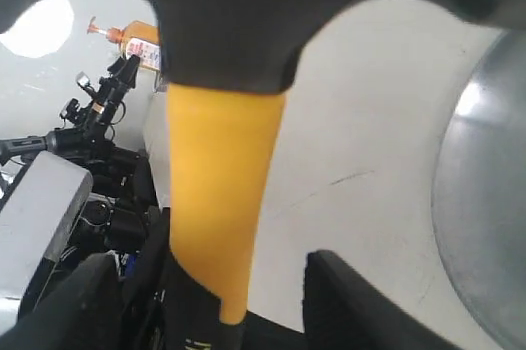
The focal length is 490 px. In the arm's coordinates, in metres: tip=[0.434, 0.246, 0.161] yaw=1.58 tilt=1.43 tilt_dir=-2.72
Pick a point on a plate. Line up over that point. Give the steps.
Plate: at (488, 211)
Going straight down, the gripper lands: right of the image
Offset right in the image ≈ -0.047 m
Offset up in the image ≈ 0.106 m
Image right, in the arm's axes = (cos(yaw), sin(yaw)) = (cos(1.58), sin(1.58)) = (-0.009, 1.000)
Image up, in the arm's axes = (-sin(yaw), cos(yaw)) = (-1.000, -0.009)
Move = offset right · image right + offset up · image up = -0.047 · (-0.009, 1.000) + 0.106 · (-1.000, -0.009) = (-0.106, -0.048) m
New position = tip + move = (0.434, 0.246) + (-0.106, -0.048) = (0.328, 0.198) m
Length of the move = √((-0.106)² + (-0.048)²) = 0.116 m
Lined up already (within 0.02 m)? 0.116 ≥ 0.02, so no
